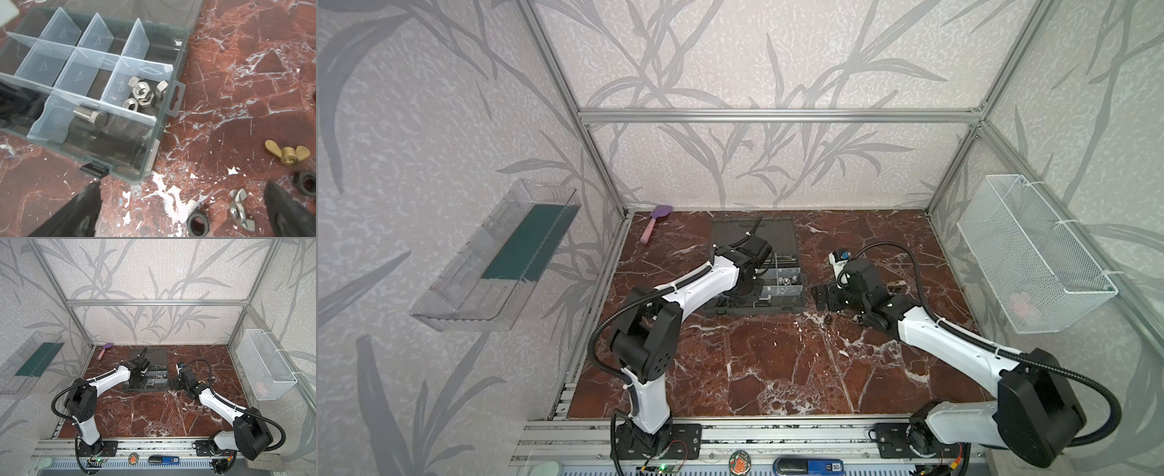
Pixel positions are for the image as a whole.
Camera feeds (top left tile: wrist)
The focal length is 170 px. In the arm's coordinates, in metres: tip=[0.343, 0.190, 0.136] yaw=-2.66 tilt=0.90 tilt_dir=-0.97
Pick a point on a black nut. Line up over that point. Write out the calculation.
Black nut: pixel (196, 225)
Spot straight below the gripper: (194, 181)
Error right in the picture ≈ 0.002 m
Error up in the picture ≈ -0.042 m
Picture right, in the arm's axes = (cos(yaw), sin(yaw)) = (cos(-2.66), sin(-2.66)) = (-0.886, -0.463)
Picture up, in the arm's axes = (-sin(yaw), cos(yaw)) = (0.463, -0.886)
Move = error right * picture right + error up * picture up = 0.002 * (-0.886, -0.463) + (-0.042) * (0.463, -0.886) = (-0.021, 0.036) m
Goal = tip + move = (0.343, 0.190) + (-0.021, 0.036) = (0.322, 0.226) m
Length of the move = sqrt((-0.021)^2 + 0.036^2) = 0.042 m
Already lined up (within 0.02 m)? 0.042 >= 0.02, so no
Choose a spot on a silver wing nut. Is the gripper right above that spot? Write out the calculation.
Silver wing nut: pixel (240, 210)
Spot straight below the gripper: (194, 181)
Error right in the picture ≈ 0.049 m
Error up in the picture ≈ -0.025 m
Picture right, in the arm's axes = (cos(yaw), sin(yaw)) = (cos(-2.66), sin(-2.66)) = (-0.886, -0.463)
Picture up, in the arm's axes = (-sin(yaw), cos(yaw)) = (0.463, -0.886)
Move = error right * picture right + error up * picture up = 0.049 * (-0.886, -0.463) + (-0.025) * (0.463, -0.886) = (-0.055, -0.001) m
Goal = tip + move = (0.343, 0.190) + (-0.055, -0.001) = (0.288, 0.189) m
Length of the move = sqrt((-0.055)^2 + (-0.001)^2) = 0.055 m
Lined up (within 0.02 m)? 0.055 >= 0.02, so no
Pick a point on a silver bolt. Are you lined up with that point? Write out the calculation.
Silver bolt: pixel (90, 114)
Spot straight below the gripper: (194, 181)
Error right in the picture ≈ -0.145 m
Error up in the picture ≈ 0.084 m
Picture right, in the arm's axes = (cos(yaw), sin(yaw)) = (cos(-2.66), sin(-2.66)) = (-0.886, -0.463)
Picture up, in the arm's axes = (-sin(yaw), cos(yaw)) = (0.463, -0.886)
Move = error right * picture right + error up * picture up = -0.145 * (-0.886, -0.463) + 0.084 * (0.463, -0.886) = (0.167, -0.007) m
Goal = tip + move = (0.343, 0.190) + (0.167, -0.007) = (0.510, 0.183) m
Length of the move = sqrt(0.167^2 + (-0.007)^2) = 0.167 m
Lined up (within 0.02 m)? 0.167 >= 0.02, so no
